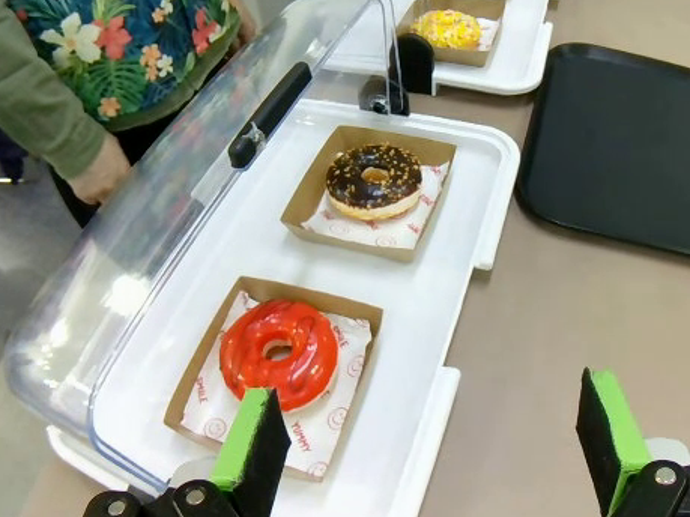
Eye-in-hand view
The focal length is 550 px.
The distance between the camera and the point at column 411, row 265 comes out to 48.0 cm.
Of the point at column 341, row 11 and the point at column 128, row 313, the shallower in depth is the point at column 128, row 313.
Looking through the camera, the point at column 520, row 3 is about 74.8 cm away.
